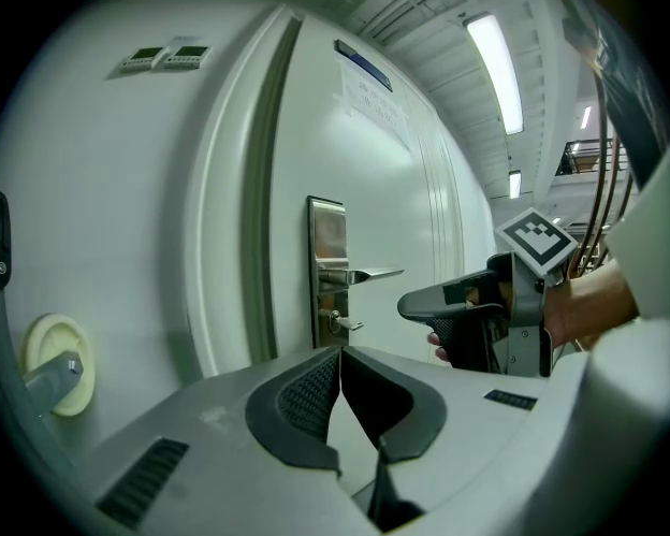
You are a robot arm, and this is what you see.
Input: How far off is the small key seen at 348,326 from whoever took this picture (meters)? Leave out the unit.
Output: 0.268
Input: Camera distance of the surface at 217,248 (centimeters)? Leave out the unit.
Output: 18.0
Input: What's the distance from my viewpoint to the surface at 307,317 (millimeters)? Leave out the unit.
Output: 237
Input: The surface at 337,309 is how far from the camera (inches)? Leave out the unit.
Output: 10.3
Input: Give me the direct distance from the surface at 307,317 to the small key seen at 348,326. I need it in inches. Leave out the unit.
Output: 3.0
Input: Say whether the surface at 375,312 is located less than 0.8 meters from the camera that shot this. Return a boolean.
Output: true
